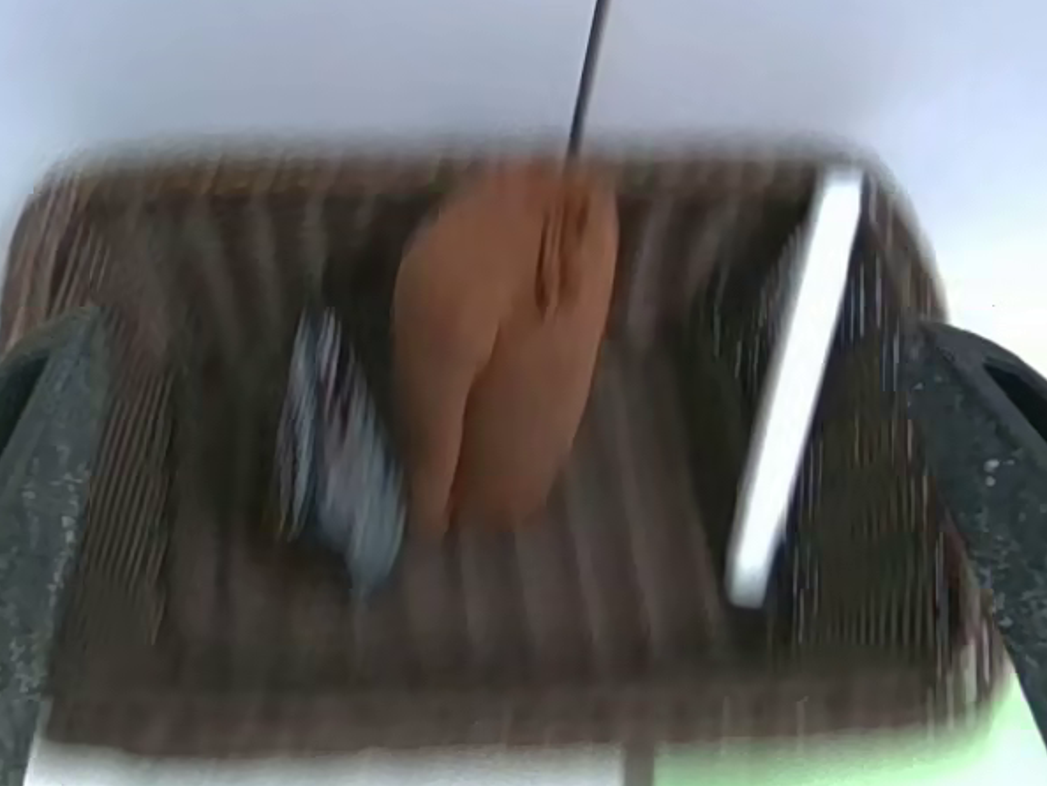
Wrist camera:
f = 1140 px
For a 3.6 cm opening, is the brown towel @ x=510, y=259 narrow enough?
no

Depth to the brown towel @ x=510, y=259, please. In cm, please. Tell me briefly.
Depth: 37.4 cm.

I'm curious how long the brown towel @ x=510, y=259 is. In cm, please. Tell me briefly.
Around 13.4 cm long.

